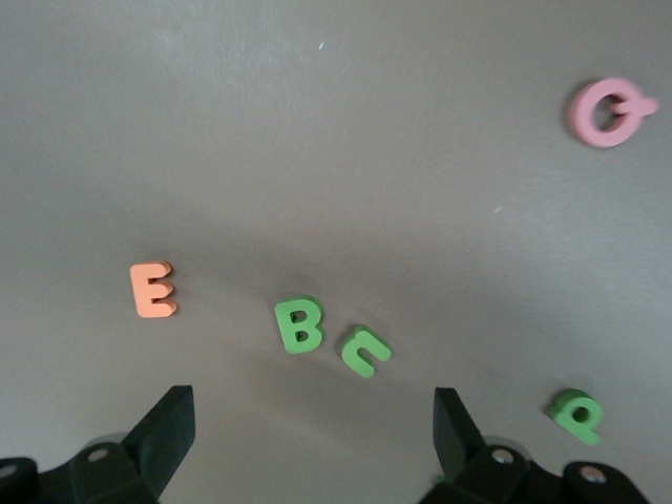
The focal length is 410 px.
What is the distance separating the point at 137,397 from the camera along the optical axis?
0.830 feet

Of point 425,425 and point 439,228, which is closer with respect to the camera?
point 439,228

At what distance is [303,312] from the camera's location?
0.775ft

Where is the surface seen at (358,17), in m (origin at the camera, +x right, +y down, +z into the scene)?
(0.010, -0.119, 0.202)

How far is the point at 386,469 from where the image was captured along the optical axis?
262 mm

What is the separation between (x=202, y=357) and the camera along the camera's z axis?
246 mm

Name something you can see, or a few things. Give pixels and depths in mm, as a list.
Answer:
- small green letter (352, 350): 236 mm

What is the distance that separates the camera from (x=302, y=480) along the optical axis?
26.5 cm

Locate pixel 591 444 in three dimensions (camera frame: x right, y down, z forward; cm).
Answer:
(15.5, 11.5, 24.7)

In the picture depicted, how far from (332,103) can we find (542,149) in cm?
11.4

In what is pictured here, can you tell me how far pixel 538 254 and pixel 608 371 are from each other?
89 mm

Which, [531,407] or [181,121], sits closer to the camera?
[181,121]

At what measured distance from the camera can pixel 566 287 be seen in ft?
0.76

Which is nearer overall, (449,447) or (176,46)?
(449,447)

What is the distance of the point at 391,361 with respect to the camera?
24.5 centimetres

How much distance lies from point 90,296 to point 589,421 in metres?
0.31

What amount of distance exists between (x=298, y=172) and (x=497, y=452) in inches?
6.39

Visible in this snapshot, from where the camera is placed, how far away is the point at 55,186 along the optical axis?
224 mm
